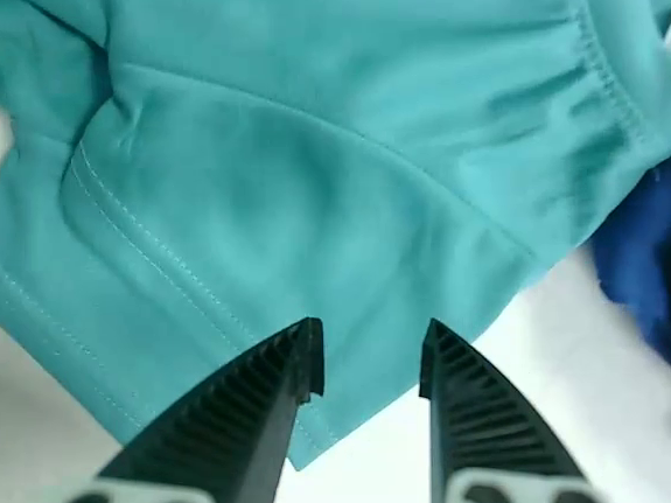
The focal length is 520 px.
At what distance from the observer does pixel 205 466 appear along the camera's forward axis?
8.5 cm

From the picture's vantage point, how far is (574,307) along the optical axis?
18.5 centimetres

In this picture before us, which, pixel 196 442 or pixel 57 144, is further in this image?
pixel 57 144

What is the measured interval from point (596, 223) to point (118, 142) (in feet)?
0.497

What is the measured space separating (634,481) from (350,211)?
154 millimetres

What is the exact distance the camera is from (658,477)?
0.201 metres

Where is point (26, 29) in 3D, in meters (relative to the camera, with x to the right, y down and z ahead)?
(-0.087, -0.063, 0.153)

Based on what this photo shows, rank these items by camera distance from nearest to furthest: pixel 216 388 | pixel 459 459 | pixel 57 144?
pixel 459 459 → pixel 216 388 → pixel 57 144

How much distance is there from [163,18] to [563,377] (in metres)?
0.177

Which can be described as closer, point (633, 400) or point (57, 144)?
point (57, 144)

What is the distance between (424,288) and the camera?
17.7 centimetres

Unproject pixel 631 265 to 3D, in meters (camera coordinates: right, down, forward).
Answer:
(0.089, 0.004, 0.156)

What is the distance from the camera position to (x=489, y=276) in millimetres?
179

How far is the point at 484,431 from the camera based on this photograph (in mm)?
90

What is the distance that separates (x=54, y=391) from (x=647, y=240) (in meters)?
0.190

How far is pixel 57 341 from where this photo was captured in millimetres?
167

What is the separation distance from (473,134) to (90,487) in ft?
0.472

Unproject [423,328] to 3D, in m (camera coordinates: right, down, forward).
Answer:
(0.030, 0.027, 0.180)

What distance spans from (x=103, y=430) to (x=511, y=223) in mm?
151

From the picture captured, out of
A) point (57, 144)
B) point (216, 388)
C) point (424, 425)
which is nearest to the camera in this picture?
point (216, 388)

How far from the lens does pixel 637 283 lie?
0.508 ft

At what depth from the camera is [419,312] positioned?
0.585 ft

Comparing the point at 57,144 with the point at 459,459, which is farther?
the point at 57,144
